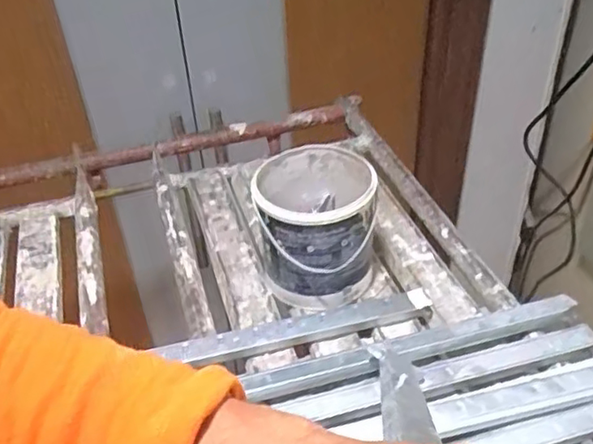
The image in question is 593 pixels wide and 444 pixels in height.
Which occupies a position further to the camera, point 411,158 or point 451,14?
point 411,158

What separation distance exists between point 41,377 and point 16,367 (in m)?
0.014

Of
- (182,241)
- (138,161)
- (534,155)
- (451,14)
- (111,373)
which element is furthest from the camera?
(534,155)

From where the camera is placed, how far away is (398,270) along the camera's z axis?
103.3 centimetres

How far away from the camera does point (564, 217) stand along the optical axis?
2.428 meters

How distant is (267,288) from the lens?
3.306 feet

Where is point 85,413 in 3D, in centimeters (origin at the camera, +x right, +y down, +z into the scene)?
(-9.9, 9.0, 29.4)

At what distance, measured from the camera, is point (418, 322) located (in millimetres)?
942

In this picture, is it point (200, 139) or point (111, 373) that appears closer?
point (111, 373)

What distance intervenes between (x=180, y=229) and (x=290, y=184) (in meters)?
0.262

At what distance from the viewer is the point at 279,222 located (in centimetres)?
88.3

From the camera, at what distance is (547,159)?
2.361 metres

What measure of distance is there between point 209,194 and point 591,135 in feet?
5.029

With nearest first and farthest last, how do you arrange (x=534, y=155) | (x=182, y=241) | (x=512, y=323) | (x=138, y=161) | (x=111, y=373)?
1. (x=111, y=373)
2. (x=512, y=323)
3. (x=182, y=241)
4. (x=138, y=161)
5. (x=534, y=155)

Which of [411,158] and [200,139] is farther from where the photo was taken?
[411,158]

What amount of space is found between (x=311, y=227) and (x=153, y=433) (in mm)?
608

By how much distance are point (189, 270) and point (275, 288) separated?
0.522ft

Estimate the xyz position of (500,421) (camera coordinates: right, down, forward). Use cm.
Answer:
(25.2, 24.8, 75.5)

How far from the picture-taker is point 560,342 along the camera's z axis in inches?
33.81

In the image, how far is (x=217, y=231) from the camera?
3.772 ft

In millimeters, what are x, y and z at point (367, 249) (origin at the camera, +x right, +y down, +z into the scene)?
(109, 42, 939)

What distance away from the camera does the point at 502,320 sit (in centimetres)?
89.2

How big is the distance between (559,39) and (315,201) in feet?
4.514
